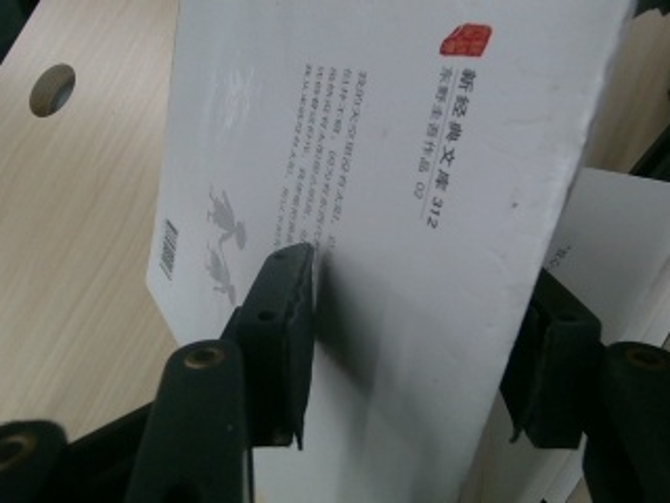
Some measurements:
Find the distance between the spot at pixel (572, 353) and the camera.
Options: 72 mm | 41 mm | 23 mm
72 mm
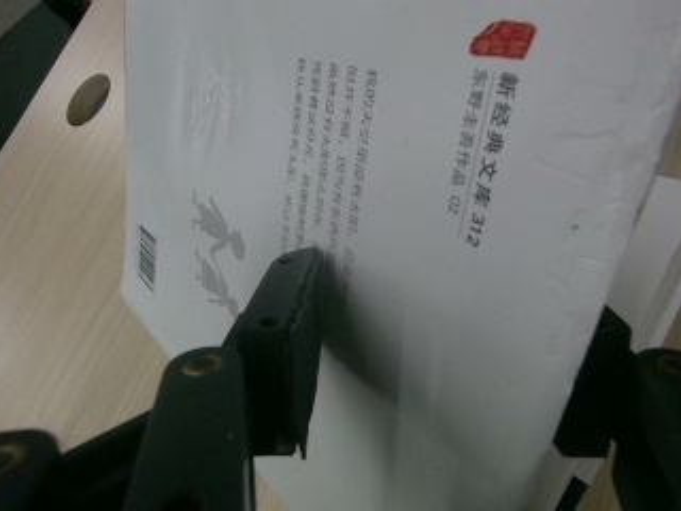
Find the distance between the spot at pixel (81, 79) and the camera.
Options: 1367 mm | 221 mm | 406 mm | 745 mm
406 mm
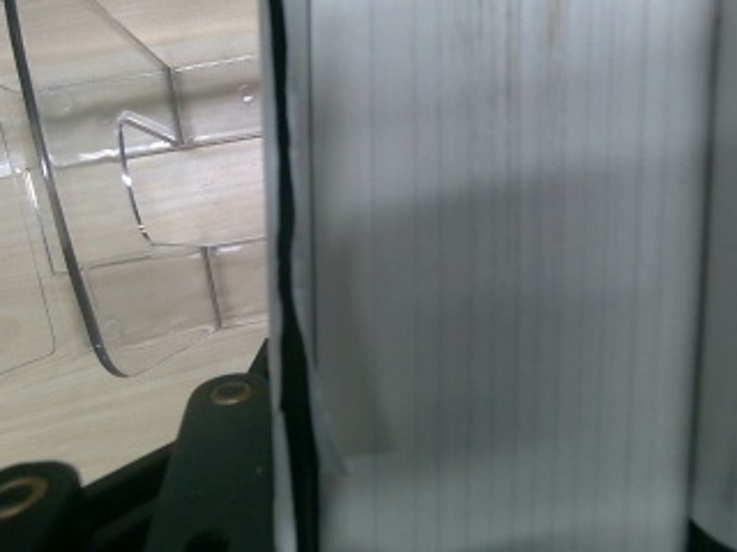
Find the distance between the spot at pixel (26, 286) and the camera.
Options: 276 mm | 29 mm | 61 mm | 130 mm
276 mm
